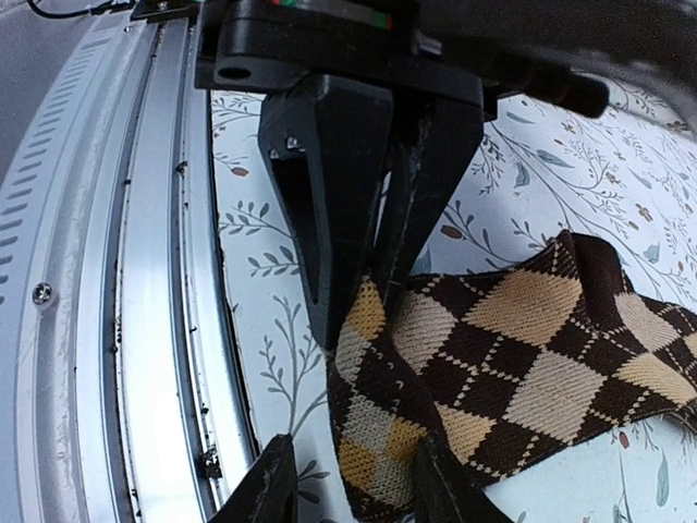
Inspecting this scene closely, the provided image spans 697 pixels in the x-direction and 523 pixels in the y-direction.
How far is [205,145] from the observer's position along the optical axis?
178 mm

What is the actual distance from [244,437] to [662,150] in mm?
446

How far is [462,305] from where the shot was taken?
13.4cm

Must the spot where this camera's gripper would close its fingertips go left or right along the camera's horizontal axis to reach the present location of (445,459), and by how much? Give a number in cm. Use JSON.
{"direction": "right", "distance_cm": 2.1}

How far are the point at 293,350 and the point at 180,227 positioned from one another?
7.3 cm

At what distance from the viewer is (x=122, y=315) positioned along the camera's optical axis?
0.12 m

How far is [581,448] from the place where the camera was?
0.373ft

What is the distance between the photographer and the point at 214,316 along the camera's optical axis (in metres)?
0.13

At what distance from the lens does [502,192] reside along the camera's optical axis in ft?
0.62

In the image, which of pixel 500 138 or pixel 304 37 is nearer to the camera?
pixel 304 37

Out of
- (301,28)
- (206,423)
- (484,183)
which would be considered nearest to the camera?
(301,28)

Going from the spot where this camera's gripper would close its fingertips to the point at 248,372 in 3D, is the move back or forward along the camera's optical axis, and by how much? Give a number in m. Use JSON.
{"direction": "forward", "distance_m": 0.024}

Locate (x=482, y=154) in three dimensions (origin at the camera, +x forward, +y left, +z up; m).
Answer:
(0.207, -0.080, 0.063)

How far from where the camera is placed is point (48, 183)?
146 mm

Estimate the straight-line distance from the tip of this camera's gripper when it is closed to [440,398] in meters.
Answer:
0.04

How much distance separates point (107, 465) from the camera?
0.09m

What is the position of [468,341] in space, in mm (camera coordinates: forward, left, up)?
(127, -43, -30)

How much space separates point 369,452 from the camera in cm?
8.9

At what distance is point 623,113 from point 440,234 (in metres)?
0.34

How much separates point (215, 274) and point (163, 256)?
24mm

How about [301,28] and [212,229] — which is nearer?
[301,28]

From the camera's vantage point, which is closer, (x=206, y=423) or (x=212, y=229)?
(x=206, y=423)

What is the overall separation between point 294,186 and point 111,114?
15.3 cm

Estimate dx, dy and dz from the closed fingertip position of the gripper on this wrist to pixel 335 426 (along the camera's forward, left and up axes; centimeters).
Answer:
(0.3, 0.5, 0.6)

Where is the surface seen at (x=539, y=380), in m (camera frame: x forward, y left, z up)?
(0.121, -0.071, -0.045)

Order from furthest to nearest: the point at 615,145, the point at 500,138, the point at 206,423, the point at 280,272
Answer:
the point at 615,145, the point at 500,138, the point at 280,272, the point at 206,423

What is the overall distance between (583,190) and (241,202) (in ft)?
0.68
